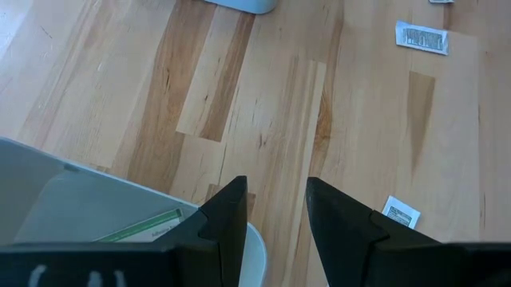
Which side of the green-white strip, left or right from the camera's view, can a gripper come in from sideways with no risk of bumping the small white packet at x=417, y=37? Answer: left
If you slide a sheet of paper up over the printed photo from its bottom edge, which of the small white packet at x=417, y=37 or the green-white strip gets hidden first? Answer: the green-white strip
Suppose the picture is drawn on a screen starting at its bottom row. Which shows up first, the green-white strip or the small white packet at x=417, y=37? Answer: the green-white strip
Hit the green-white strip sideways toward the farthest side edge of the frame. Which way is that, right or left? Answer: right
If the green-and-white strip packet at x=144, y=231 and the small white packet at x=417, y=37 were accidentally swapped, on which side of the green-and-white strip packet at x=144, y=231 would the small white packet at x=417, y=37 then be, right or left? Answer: left
